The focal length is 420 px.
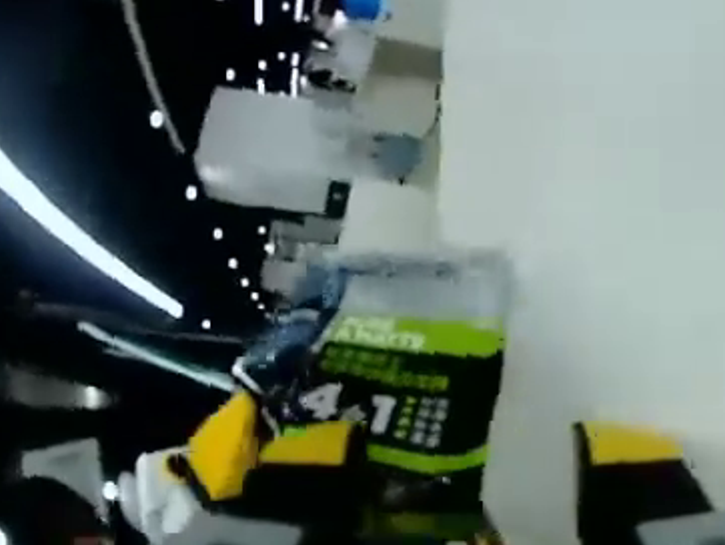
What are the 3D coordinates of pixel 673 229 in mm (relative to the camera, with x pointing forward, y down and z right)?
(110, -13, 102)

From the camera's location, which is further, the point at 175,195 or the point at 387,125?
the point at 175,195

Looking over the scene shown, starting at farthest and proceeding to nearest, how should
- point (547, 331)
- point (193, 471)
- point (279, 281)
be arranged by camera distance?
point (279, 281) > point (547, 331) > point (193, 471)

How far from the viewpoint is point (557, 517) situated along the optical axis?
0.535ft

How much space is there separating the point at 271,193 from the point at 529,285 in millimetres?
4810

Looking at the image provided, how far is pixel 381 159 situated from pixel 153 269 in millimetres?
2794

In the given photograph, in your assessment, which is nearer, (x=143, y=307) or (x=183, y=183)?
(x=143, y=307)

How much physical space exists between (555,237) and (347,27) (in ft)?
10.28

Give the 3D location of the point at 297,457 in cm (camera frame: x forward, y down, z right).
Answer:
(9.3, 4.4, -1.8)

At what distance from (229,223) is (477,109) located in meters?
5.64

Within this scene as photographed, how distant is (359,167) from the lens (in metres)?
4.39

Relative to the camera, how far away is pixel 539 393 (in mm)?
196

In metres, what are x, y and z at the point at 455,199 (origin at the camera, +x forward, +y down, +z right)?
(0.366, -0.066, 0.083)

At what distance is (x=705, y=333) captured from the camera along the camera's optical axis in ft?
0.30

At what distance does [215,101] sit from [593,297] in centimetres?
508.7

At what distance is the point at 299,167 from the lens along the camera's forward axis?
14.378 feet

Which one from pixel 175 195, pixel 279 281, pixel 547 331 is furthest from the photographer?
pixel 279 281

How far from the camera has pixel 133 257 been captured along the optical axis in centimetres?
382.3

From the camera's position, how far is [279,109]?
4446mm

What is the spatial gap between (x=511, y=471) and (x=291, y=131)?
180.93 inches

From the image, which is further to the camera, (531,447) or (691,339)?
(531,447)

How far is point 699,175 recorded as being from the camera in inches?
3.84

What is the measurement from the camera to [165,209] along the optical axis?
433.5 centimetres
